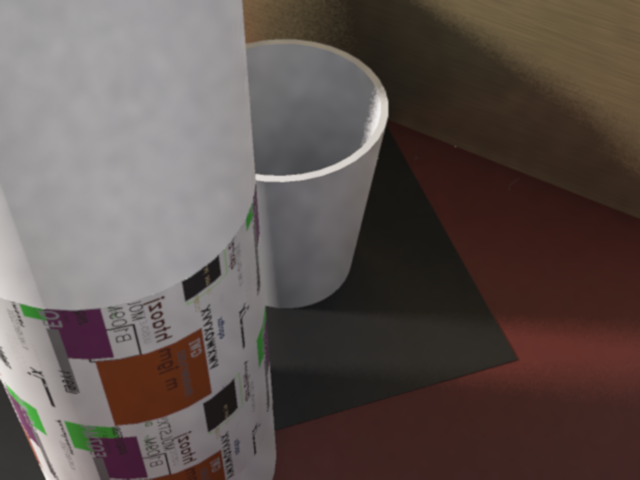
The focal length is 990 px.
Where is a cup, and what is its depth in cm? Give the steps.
Location: (307, 134)
Endpoints: (314, 42), (332, 292)
Size in the image = √((332 - 314)² + (292 - 42)²) = 251 px
Real size ≈ 11.0 cm
Depth = focal length × real size / size in the image = 990 × 11.0 / 251 = 43.4 cm
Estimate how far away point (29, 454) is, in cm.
39.3
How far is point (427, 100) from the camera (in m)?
0.483
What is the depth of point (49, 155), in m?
0.206
